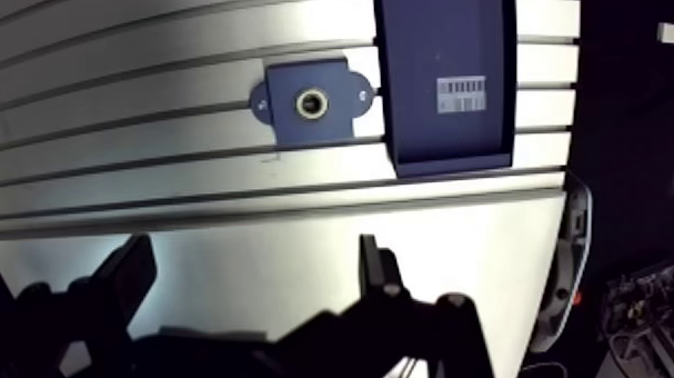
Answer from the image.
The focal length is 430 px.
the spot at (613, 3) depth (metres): 1.200
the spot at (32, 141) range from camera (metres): 0.418
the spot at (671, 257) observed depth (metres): 1.757
